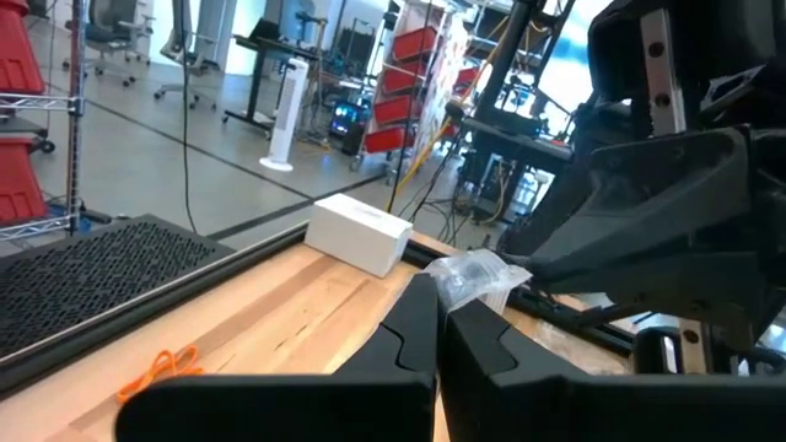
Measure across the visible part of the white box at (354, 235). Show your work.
Actual size ≈ 10.8 cm
Edge pixels: (344, 261), (368, 205)
Apparent size = √((368 − 344)² + (261 − 205)²) = 61 px
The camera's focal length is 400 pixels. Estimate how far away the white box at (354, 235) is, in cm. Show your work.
Depth = focal length × actual size ÷ apparent size = 400 × 10.8 ÷ 61 = 70.8 cm
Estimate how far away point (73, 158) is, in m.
1.05
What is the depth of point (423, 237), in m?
0.87
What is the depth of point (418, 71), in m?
3.54
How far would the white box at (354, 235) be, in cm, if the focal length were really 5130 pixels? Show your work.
Depth = focal length × actual size ÷ apparent size = 5130 × 10.8 ÷ 61 = 908.3 cm
